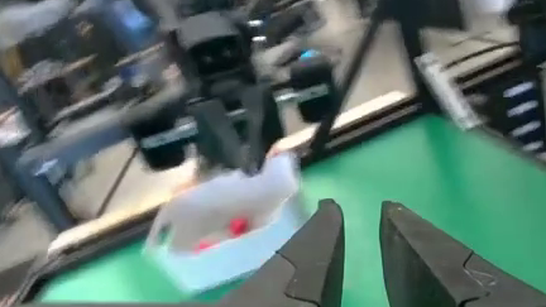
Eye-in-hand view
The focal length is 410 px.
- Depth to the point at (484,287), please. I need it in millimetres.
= 59
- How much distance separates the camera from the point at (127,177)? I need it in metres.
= 3.462
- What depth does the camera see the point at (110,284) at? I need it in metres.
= 0.635
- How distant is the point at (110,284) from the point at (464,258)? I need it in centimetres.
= 65.0
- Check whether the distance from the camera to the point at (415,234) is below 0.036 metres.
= no
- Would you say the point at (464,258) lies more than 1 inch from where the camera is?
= yes
